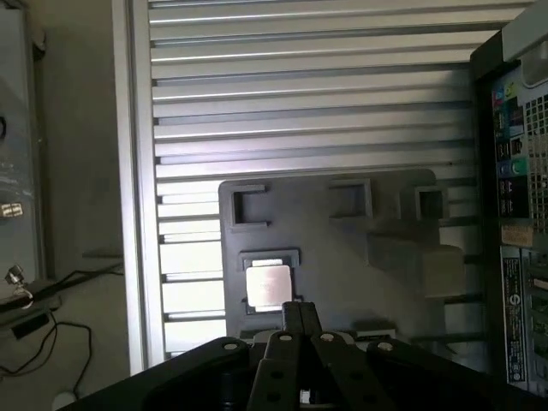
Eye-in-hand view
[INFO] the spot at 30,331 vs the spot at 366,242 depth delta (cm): 81
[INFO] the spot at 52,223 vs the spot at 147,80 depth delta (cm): 80
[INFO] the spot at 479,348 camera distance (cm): 33
